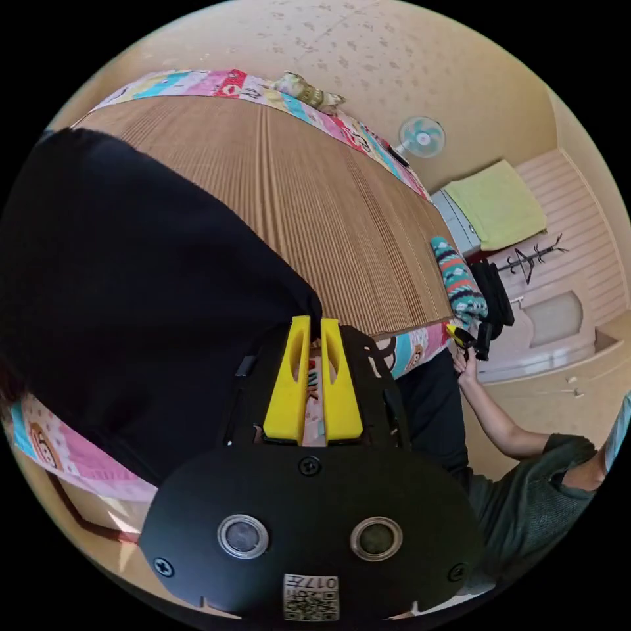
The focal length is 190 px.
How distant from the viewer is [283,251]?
0.28m

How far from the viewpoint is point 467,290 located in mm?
634

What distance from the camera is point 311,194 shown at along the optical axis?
0.37 m

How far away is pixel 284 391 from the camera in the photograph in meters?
0.07

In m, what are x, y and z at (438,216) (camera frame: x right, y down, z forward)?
(0.913, -0.790, 1.089)

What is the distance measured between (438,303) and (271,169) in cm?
67.3

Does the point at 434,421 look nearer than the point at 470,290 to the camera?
Yes

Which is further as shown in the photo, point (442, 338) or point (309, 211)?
point (442, 338)

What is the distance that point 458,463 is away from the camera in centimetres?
37.2

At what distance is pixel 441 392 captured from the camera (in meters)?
0.53

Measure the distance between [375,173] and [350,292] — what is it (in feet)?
2.50

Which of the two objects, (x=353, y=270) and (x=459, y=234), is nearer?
(x=353, y=270)

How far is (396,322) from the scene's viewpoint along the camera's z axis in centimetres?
40.9

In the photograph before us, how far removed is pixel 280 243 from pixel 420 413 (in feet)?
2.08

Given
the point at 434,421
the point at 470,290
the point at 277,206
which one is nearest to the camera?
the point at 277,206

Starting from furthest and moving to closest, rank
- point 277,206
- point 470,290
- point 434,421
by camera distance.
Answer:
point 470,290, point 434,421, point 277,206

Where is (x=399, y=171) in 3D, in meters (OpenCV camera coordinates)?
(0.577, -1.054, 0.979)

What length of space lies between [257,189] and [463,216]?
2.53 m

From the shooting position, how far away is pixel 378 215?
528 mm

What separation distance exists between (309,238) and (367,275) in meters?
0.15

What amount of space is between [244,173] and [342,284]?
294 millimetres

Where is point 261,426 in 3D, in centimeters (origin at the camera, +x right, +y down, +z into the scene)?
(-2.1, 4.0, 6.3)

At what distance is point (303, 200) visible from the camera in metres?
0.35
